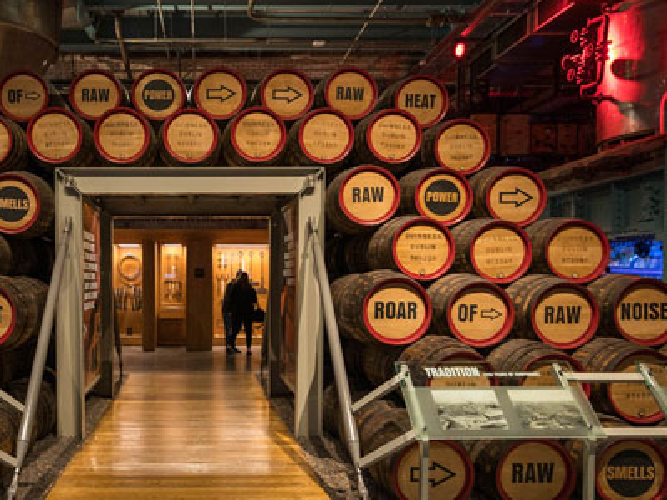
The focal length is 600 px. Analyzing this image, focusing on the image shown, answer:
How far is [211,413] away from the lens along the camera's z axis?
6123 millimetres

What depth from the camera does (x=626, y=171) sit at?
8.00m

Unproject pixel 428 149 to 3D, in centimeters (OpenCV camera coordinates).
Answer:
(84, -95, 597)

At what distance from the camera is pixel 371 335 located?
16.0ft

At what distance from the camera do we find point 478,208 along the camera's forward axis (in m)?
5.79

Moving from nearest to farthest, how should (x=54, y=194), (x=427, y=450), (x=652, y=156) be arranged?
(x=427, y=450)
(x=54, y=194)
(x=652, y=156)

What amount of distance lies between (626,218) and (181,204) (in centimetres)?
554

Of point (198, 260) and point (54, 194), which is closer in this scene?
point (54, 194)

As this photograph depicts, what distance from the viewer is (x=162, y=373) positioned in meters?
8.26

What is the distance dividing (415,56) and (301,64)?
7.17ft

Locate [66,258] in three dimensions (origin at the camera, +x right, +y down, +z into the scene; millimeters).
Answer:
(-2341, 76, 4934)

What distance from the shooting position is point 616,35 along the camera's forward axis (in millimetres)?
8802

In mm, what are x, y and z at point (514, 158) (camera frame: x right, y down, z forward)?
(3362, -1804, 12675)

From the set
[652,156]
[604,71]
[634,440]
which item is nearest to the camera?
[634,440]

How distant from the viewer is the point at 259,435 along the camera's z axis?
214 inches

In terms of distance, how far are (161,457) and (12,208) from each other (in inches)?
97.7

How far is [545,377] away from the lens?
171 inches

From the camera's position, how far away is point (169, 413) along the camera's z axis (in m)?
6.03

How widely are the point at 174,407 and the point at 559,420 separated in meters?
3.92

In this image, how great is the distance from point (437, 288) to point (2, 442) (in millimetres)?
3439

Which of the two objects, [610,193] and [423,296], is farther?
[610,193]

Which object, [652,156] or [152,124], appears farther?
[652,156]

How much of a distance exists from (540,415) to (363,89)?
3522 millimetres
